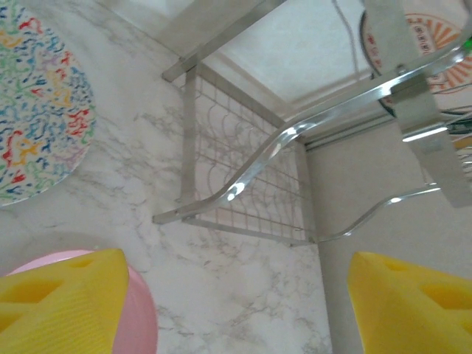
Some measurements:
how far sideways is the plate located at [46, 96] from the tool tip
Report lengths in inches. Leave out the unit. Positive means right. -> -9.0
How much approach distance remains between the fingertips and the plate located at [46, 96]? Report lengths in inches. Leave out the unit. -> 10.6
